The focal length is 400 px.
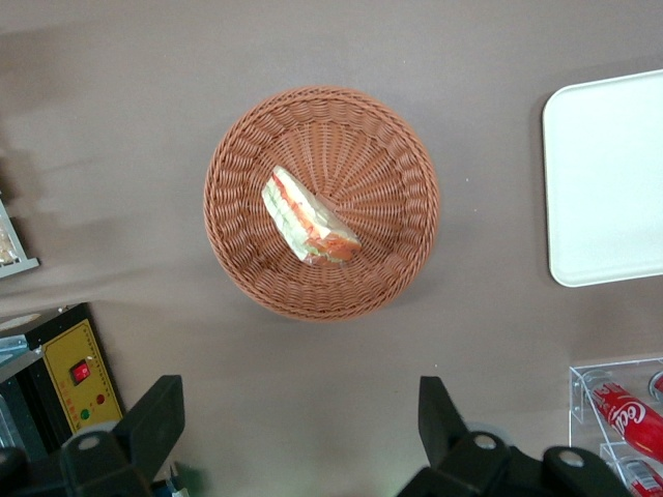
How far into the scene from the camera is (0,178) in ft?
1.841

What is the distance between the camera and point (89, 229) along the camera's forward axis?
1.880 feet

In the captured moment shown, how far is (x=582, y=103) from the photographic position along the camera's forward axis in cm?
50.6

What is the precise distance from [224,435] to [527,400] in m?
0.476

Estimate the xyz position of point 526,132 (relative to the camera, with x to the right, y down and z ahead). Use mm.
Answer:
(250, -159, 519)

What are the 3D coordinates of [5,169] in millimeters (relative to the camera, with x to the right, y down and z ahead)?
(-459, -118, 558)

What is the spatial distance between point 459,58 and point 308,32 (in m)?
0.193

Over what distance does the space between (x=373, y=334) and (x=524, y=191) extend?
0.949ft

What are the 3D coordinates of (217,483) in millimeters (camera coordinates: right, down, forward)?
(-195, 380, 663)

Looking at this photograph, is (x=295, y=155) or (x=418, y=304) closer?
(x=295, y=155)

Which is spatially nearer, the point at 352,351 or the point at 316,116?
the point at 316,116

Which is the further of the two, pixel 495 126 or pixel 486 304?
pixel 486 304

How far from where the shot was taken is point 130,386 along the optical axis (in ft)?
2.060

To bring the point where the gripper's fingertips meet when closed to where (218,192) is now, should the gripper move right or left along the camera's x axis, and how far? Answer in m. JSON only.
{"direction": "left", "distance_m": 0.134}

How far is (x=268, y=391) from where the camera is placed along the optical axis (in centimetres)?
62.0

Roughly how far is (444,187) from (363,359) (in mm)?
276

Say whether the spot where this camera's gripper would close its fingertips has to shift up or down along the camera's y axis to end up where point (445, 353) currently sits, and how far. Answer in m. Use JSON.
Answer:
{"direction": "down", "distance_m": 0.095}

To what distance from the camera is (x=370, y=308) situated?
52.0cm

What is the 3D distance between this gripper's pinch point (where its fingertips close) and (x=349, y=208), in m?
0.388

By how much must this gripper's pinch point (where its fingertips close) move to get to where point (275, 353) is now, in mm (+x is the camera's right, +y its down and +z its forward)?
(-77, 98, 442)

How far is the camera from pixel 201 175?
0.549m

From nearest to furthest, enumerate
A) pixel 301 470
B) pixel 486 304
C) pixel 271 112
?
pixel 271 112 → pixel 486 304 → pixel 301 470

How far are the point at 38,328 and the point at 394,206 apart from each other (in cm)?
47.9

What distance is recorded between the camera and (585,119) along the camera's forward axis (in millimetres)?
510

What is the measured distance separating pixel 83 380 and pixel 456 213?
1.858ft

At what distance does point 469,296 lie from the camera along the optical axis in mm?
573

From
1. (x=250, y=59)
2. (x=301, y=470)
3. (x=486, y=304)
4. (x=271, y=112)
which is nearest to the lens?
(x=271, y=112)
